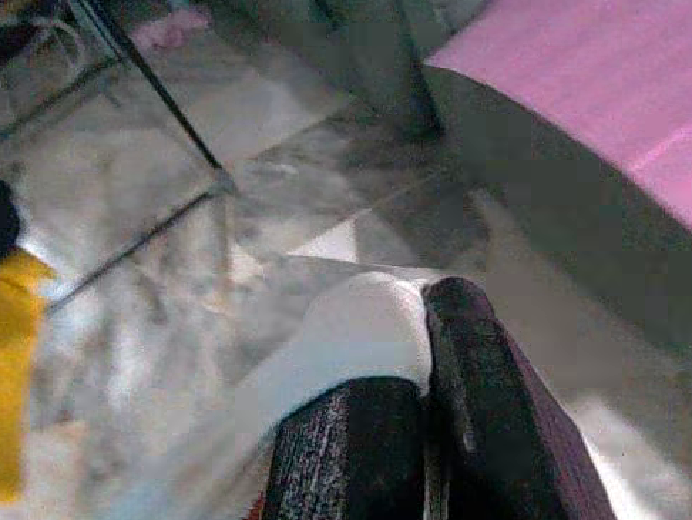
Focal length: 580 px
Which is closer to the camera if you compare the surface at 393,42 and the surface at 681,413?
the surface at 681,413
Find the distance between the surface at 679,495 and the surface at 373,158. Round it.
approx. 72 cm
Give an estimate of the distance between the surface at 282,197 and the surface at 148,281. Round it.
approx. 31 cm
the depth at the surface at 621,354? Round it.
approx. 78 cm
